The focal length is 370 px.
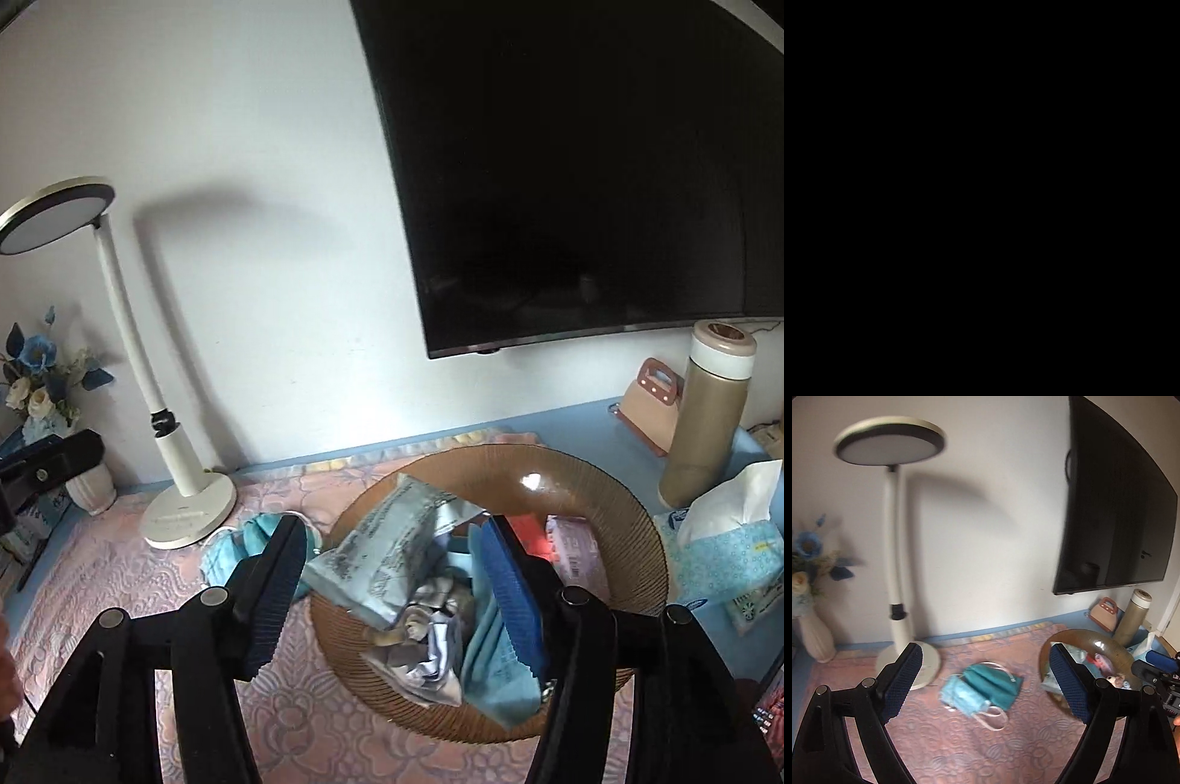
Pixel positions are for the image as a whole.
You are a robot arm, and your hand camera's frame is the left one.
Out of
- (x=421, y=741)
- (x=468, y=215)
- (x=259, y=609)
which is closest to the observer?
(x=259, y=609)

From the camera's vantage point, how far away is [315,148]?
352 millimetres

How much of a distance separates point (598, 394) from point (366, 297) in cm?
36.9

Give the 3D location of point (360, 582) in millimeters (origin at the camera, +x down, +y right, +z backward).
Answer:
(131, -22, -232)

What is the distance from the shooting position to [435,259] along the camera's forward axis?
321mm

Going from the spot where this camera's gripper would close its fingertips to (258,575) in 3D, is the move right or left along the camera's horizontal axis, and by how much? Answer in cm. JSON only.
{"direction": "left", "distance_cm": 3.2}

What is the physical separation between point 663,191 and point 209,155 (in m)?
0.51

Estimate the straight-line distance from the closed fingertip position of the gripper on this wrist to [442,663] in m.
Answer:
0.14

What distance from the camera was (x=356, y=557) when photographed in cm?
25.2

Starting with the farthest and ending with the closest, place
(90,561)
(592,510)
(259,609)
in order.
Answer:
1. (90,561)
2. (592,510)
3. (259,609)

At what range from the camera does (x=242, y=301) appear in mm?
430

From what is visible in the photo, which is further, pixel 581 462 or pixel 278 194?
pixel 278 194

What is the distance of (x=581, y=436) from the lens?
0.45m

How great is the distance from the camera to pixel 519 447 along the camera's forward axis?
1.100 ft

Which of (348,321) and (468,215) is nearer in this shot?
(468,215)

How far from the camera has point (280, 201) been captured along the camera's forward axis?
37.7 centimetres

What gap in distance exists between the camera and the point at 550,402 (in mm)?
511

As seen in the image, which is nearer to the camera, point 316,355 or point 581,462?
point 581,462

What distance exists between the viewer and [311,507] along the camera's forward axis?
0.42 metres

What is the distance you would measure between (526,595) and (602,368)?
20.02 inches

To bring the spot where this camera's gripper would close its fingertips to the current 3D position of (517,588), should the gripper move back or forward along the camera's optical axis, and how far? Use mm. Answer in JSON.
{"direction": "back", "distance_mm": 50}

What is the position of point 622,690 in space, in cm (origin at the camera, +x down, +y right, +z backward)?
(21.3, 17.2, -16.5)

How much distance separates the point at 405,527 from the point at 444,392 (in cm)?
27.2

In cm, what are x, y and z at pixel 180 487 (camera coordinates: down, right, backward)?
(13.2, -30.5, -46.0)

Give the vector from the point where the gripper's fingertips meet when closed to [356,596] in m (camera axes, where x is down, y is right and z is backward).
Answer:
(0.091, -0.025, -0.101)

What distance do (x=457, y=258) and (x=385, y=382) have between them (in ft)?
0.70

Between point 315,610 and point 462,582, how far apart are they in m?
0.11
